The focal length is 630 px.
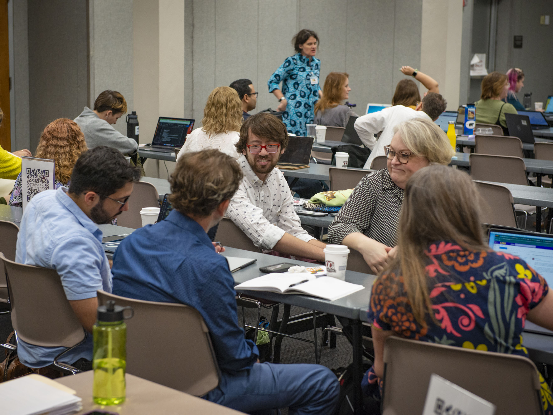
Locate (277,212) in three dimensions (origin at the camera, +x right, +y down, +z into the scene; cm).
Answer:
(1, 3, 316)

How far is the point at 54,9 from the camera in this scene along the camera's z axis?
756 centimetres

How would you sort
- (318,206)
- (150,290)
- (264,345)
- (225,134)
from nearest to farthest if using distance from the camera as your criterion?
(150,290), (264,345), (318,206), (225,134)

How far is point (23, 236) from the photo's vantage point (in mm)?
2267

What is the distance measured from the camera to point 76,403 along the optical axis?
4.11 ft

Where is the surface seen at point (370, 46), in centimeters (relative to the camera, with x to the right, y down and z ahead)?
(162, -279, 1097)

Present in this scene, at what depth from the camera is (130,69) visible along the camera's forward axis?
25.0 feet

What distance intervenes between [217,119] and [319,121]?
3.32 metres

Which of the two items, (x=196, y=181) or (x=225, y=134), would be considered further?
(x=225, y=134)

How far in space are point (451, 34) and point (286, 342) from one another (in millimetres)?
8306

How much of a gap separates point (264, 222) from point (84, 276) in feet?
3.46

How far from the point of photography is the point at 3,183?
4.64 metres

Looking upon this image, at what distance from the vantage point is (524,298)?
1.53 m

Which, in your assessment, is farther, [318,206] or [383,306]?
[318,206]

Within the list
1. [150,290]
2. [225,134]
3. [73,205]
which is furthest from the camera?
[225,134]

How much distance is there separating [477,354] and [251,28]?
8684mm

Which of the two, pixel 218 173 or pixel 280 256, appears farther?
pixel 280 256

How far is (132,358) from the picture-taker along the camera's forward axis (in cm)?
184

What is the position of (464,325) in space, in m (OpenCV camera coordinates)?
(0.45, 0.28, 1.52)

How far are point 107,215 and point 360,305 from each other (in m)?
0.93

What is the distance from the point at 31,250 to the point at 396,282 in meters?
1.26

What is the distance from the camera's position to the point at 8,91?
7.72 m

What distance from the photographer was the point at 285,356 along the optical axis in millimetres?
3447
